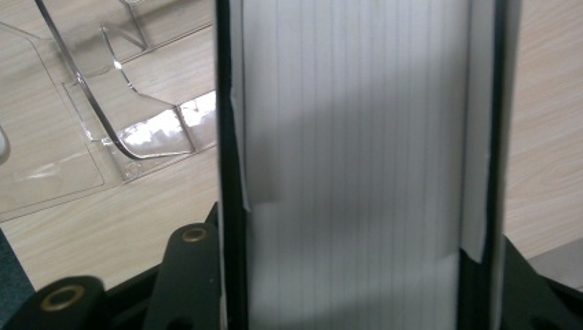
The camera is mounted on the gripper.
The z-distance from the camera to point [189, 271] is 64 mm.
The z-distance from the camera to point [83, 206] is 275 mm.
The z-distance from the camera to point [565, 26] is 282 mm.
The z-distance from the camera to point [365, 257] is 62 mm.
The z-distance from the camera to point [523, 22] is 279 mm.
